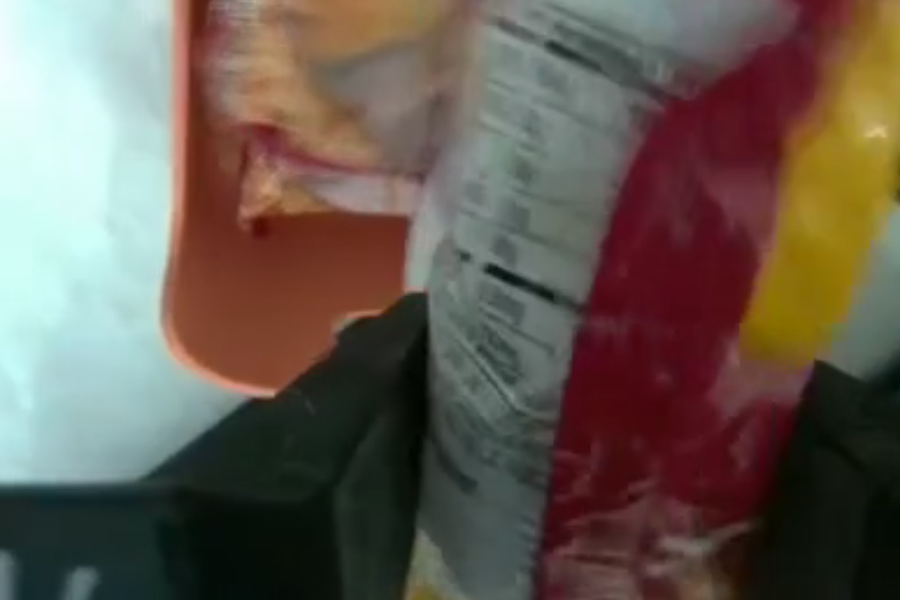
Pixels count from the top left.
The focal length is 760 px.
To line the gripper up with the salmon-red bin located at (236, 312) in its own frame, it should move 0.079 m left and 0.047 m down.
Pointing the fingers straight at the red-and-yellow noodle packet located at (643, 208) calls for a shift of 0.004 m right and 0.031 m up.
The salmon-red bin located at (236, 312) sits 0.126 m from the gripper's fingertips.
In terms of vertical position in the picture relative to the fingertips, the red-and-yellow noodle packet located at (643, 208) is further up.
